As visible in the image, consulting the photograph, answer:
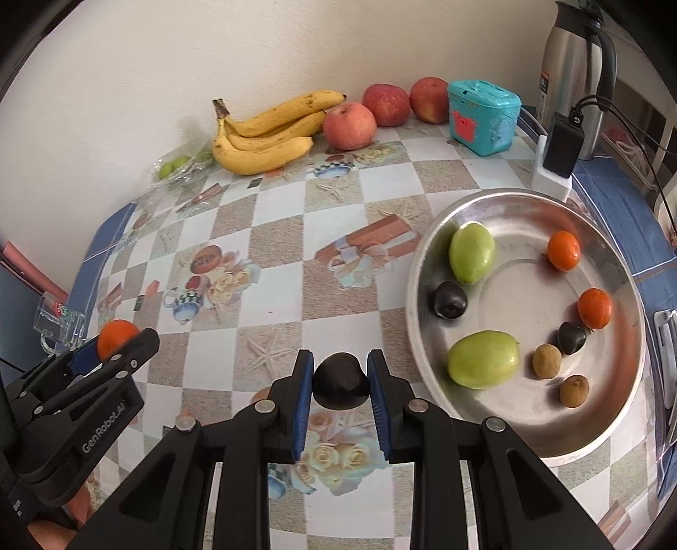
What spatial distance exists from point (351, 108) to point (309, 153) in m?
0.096

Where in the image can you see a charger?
[561,146]

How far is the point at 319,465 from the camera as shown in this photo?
157mm

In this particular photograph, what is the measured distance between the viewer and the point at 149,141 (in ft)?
1.240

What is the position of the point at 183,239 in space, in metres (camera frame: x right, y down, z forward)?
(-0.218, -0.073, 0.316)

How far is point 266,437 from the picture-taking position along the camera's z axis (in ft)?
0.221

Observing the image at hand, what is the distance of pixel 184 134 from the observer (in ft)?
1.264

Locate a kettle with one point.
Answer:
(576, 64)

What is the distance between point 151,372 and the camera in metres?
0.231

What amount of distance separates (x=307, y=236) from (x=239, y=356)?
0.134 metres

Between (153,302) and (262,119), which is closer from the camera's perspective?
(153,302)

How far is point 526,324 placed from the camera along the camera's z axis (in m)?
0.167

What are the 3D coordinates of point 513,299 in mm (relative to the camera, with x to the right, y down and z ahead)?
(145, 7, 179)

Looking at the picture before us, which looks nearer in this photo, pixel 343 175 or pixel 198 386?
pixel 198 386

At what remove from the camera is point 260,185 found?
320mm

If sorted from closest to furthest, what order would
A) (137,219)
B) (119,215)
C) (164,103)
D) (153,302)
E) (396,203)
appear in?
(396,203), (153,302), (164,103), (137,219), (119,215)

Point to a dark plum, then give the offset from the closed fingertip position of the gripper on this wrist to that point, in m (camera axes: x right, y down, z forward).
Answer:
(341, 381), offset (0.001, 0.002, -0.023)

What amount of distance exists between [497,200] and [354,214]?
0.142 metres

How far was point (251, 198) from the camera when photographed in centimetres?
31.0

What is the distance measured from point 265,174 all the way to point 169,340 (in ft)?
0.843

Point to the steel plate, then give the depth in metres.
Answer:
[427,271], 0.185 metres
